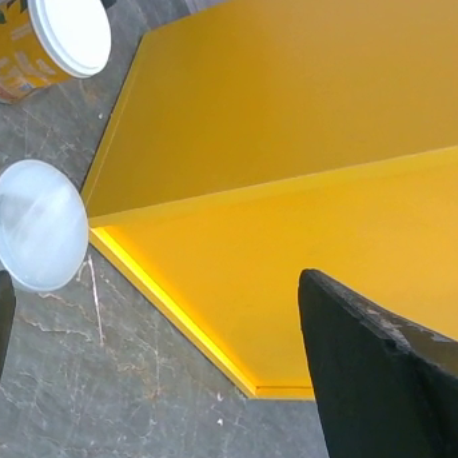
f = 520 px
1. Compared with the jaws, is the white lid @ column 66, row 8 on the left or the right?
That's left.
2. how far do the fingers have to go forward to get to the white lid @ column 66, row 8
It's 20.8 centimetres.
